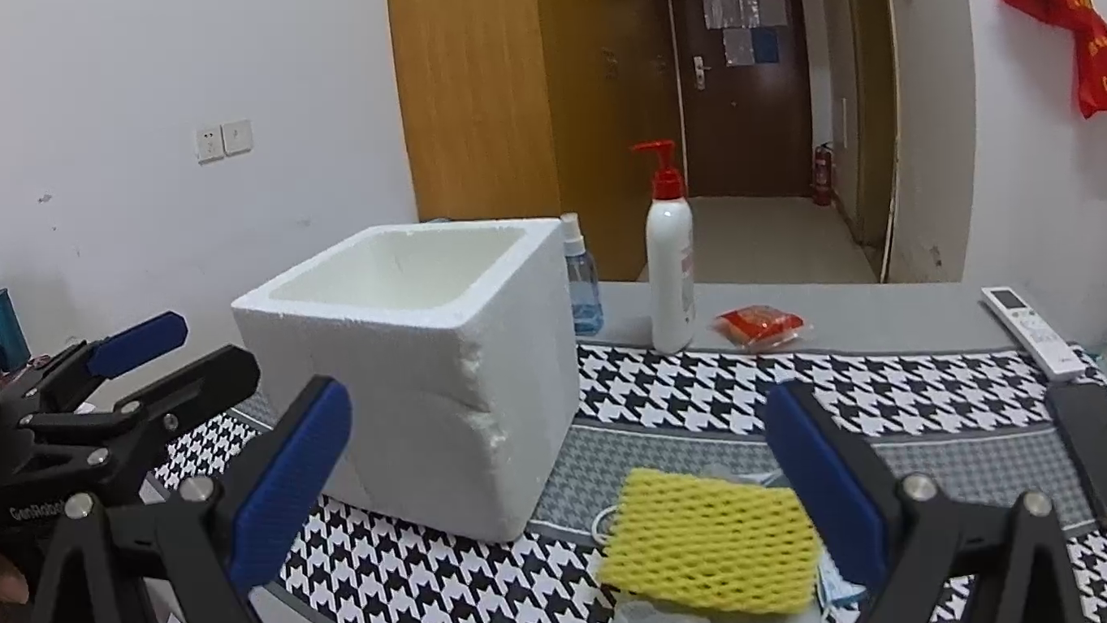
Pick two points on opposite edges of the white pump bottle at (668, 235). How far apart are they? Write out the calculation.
True size ≈ 20.0 cm
Edge pixels: (661, 140), (678, 352)
Size in the image = sqrt((678 - 661)^2 + (352 - 140)^2) = 213 px
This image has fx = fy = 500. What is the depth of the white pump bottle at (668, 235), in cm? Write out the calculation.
Depth = focal length * true size / size in the image = 500 * 20.0 / 213 = 46.9 cm
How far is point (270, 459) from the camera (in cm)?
7.4
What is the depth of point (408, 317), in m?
0.232
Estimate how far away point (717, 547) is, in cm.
20.3
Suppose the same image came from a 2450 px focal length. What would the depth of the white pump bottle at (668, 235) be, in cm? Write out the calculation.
Depth = focal length * true size / size in the image = 2450 * 20.0 / 213 = 230.0 cm
